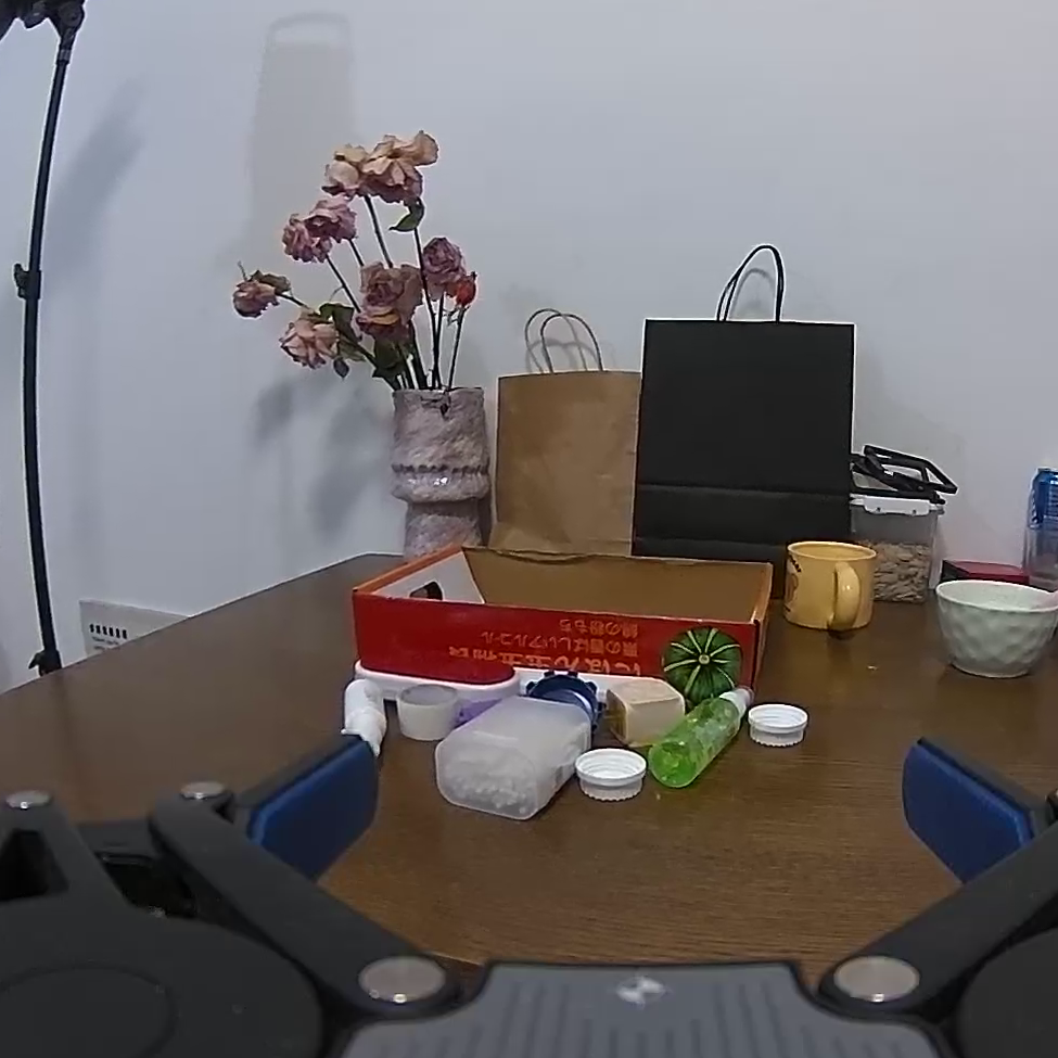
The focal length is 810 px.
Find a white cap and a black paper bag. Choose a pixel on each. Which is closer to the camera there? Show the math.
White cap: at (609, 770), depth ≈ 46.1 cm
Black paper bag: at (744, 437), depth ≈ 94.0 cm
Compare the depths: 46.1 < 94.0
Closer: white cap
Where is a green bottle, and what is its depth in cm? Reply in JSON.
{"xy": [696, 738], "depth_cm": 48.9}
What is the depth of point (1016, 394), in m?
0.956
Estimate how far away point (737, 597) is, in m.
0.822
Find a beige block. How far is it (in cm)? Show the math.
Position in the image: (644, 711)
Opposite edges: (608, 712), (685, 712)
Apparent size = 685 − 608 = 77 px
True size ≈ 5.2 cm
Depth = focal length × true size ÷ apparent size = 810 × 5.2 ÷ 77 = 54.7 cm
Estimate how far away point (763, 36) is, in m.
0.939
